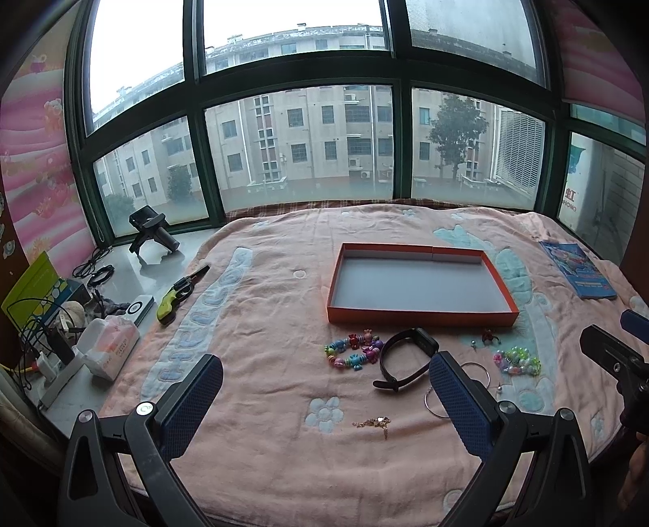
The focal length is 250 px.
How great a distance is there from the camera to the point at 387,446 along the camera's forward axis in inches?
8.20

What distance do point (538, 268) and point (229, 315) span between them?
662mm

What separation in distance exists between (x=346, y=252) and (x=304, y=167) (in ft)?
1.21

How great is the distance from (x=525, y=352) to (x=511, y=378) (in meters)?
0.05

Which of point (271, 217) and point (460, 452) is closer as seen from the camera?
point (460, 452)

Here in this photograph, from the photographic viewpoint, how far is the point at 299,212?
0.70 metres

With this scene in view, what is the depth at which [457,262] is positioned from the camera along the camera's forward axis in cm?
46.3

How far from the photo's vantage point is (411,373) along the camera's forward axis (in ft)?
0.92

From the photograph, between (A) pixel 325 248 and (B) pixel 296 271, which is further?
(A) pixel 325 248

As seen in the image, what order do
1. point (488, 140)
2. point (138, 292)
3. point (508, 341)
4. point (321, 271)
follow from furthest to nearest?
point (488, 140) → point (138, 292) → point (321, 271) → point (508, 341)

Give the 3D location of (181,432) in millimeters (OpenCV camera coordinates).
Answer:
(-51, 53, 66)

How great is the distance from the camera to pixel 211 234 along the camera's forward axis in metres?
0.74

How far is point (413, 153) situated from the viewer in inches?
25.47

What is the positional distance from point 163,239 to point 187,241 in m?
0.09

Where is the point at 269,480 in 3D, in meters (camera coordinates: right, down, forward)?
(-0.055, 0.194, 0.183)

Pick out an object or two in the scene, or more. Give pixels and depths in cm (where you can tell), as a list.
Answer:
- orange tray (421, 315): 32.5 cm
- pink blanket (263, 324): 37.1 cm
- gold chain (375, 423)
- colourful bead bracelet (355, 351)
- black band (405, 357)

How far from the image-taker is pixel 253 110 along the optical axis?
58.4cm

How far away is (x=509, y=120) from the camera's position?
1.730 feet
